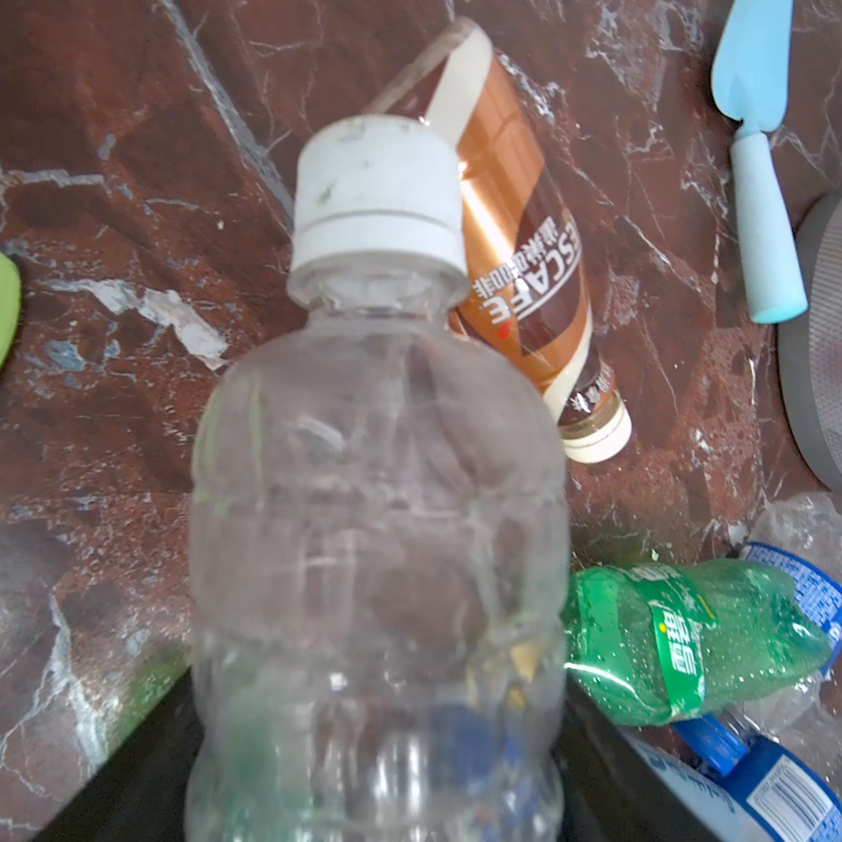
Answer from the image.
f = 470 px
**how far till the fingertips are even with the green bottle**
7.1 centimetres

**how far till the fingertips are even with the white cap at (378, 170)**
2.1 centimetres

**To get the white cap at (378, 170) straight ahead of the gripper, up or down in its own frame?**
Up

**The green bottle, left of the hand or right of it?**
Right

